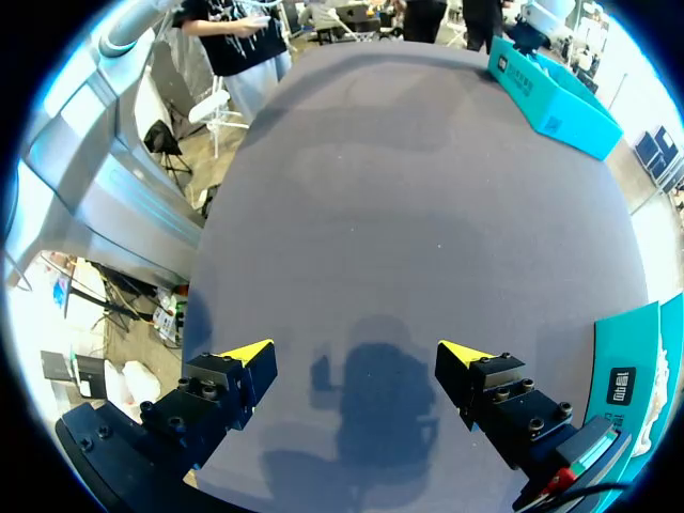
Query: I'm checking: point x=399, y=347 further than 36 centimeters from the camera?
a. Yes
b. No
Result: b
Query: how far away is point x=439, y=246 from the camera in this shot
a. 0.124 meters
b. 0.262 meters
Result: b
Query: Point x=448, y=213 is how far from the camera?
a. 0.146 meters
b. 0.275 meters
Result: b
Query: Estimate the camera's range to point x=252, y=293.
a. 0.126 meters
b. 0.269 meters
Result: b
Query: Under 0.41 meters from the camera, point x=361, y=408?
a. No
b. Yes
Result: b
